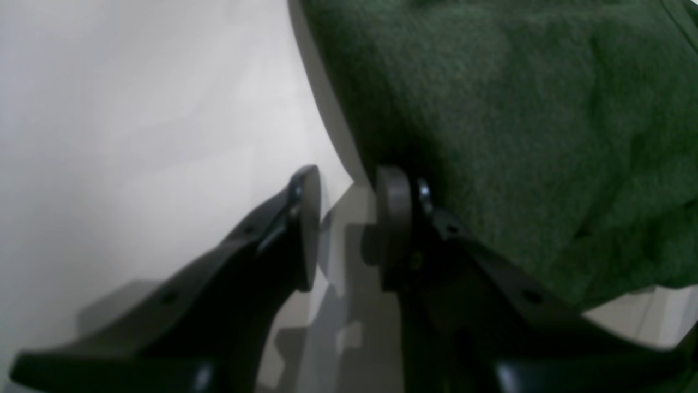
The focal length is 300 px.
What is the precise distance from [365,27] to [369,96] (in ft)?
0.081

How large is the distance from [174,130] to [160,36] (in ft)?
0.113

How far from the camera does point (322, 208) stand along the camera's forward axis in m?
0.124

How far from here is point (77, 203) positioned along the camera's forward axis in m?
0.100

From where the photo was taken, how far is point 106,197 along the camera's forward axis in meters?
0.103

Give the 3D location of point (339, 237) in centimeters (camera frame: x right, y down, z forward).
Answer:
(-0.6, 1.6, 12.8)

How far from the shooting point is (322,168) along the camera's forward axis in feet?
0.402

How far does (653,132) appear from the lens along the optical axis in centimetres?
15.3

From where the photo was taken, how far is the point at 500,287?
6.1 cm

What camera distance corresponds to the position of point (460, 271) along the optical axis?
0.244ft

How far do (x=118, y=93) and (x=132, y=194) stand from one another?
36mm

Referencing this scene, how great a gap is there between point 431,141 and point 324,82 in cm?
5.0

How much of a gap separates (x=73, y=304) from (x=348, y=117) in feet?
0.390

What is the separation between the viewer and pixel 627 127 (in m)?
0.149

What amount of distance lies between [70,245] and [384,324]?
123 mm

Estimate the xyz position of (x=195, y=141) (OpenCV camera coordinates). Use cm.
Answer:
(-5.9, -2.2, 11.0)

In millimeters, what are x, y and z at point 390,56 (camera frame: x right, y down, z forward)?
(13, -53, 109)

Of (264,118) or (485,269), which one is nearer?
(485,269)

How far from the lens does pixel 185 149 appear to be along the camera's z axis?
0.359ft

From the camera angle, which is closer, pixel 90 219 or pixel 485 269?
pixel 485 269
